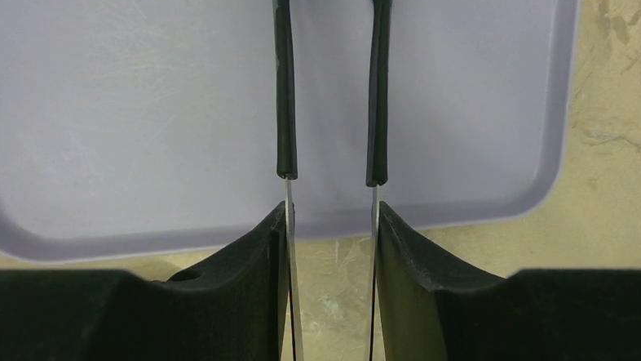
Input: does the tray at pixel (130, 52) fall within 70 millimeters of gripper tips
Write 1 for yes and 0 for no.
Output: 0
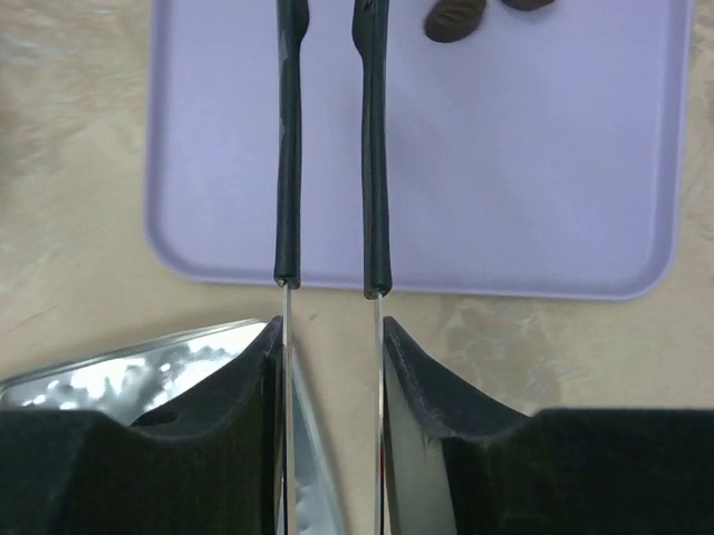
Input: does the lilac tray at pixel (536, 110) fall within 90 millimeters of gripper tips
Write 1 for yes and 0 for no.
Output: 0
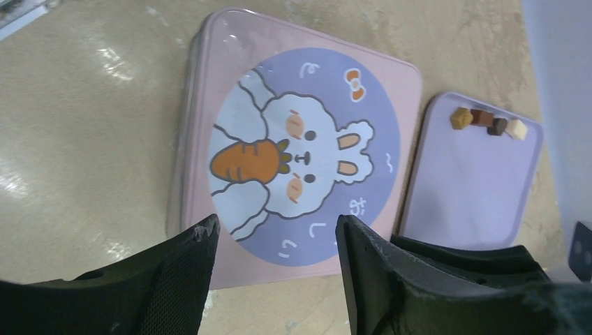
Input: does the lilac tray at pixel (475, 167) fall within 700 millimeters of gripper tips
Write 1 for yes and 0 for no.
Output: 1
